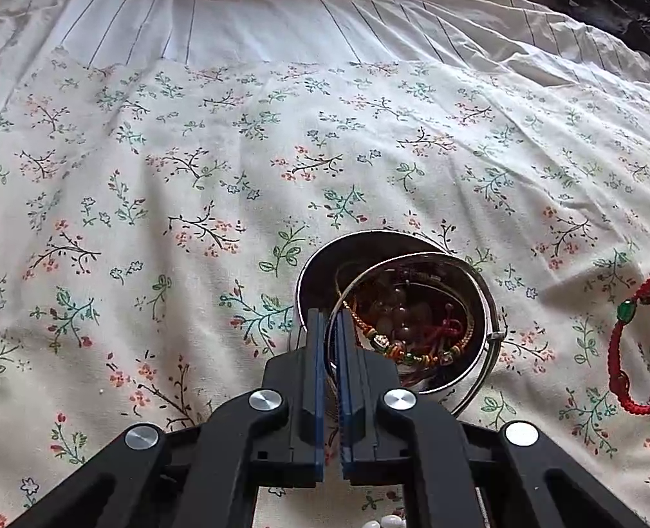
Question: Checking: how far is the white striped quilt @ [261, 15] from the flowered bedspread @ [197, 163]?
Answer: Approximately 42.2 cm.

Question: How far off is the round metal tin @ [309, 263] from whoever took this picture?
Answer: Approximately 20.2 cm.

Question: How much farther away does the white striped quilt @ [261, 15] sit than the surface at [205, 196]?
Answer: Approximately 28.7 cm.

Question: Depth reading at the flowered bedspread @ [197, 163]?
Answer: Approximately 31.3 cm.

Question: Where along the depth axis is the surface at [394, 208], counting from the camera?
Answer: Approximately 29.0 cm.

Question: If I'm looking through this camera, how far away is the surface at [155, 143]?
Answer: Approximately 33.7 cm.

